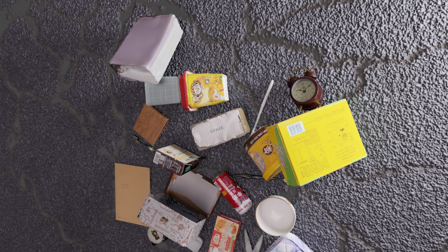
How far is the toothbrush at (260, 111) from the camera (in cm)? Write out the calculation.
Opposite edges: (272, 79), (251, 135)
Physical span parallel to the image plane ~ 17.2 cm
Apparent span = sqrt((272 - 251)**2 + (135 - 79)**2) = 60 px
Focal length ~ 320 px
Depth = focal length * physical span / apparent span = 320 * 17.2 / 60 = 91.7 cm
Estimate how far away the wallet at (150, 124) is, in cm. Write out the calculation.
Opposite edges: (158, 110), (142, 137)
Physical span parallel to the image plane ~ 10.3 cm
Apparent span = sqrt((158 - 142)**2 + (137 - 110)**2) = 31 px
Depth = focal length * physical span / apparent span = 320 * 10.3 / 31 = 106.3 cm
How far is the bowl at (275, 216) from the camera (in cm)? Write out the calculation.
Opposite edges: (255, 215), (295, 215)
Physical span parallel to the image plane ~ 11.7 cm
Apparent span = 295 - 255 = 40 px
Depth = focal length * physical span / apparent span = 320 * 11.7 / 40 = 93.6 cm
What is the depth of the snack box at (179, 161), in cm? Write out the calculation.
Opposite edges: (155, 150), (196, 167)
Physical span parallel to the image plane ~ 13.5 cm
Apparent span = sqrt((196 - 155)**2 + (167 - 150)**2) = 44 px
Depth = focal length * physical span / apparent span = 320 * 13.5 / 44 = 98.2 cm
